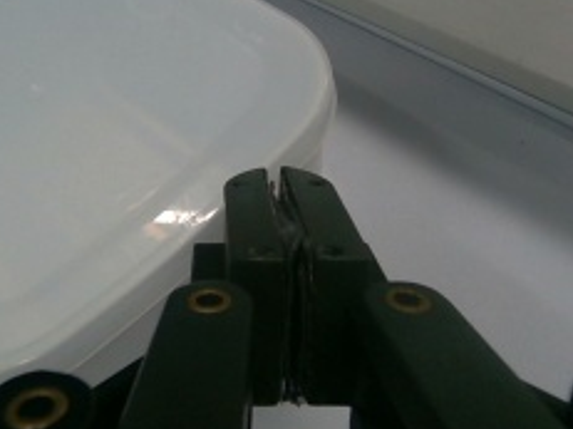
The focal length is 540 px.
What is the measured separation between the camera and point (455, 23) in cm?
19.8

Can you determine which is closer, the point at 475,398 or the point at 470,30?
the point at 475,398

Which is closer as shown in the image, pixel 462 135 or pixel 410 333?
pixel 410 333

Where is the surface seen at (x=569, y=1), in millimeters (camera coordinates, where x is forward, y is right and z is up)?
(200, 101, 77)

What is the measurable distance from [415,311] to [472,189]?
116 mm

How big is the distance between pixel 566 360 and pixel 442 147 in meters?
0.07

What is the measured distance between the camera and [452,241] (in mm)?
169

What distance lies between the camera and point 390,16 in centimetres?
20.5

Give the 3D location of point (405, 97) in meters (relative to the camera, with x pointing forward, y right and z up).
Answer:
(0.201, 0.043, 0.043)

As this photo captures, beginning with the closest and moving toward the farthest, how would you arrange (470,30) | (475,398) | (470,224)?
(475,398)
(470,224)
(470,30)

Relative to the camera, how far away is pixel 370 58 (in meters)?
0.21

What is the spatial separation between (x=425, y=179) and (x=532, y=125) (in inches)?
1.69

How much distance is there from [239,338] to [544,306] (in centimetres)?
12.0

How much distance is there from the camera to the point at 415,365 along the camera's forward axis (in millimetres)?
62

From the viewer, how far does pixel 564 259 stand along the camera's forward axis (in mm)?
165

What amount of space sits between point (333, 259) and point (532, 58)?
0.470 ft

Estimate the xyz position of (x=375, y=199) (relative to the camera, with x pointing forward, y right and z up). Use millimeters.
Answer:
(179, 28, 5)

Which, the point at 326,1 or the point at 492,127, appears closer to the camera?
the point at 492,127

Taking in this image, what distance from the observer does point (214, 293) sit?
7.4 cm

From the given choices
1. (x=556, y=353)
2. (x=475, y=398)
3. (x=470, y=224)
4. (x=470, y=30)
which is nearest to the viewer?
(x=475, y=398)

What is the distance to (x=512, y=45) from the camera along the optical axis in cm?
19.0

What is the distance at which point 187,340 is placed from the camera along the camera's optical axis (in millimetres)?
65
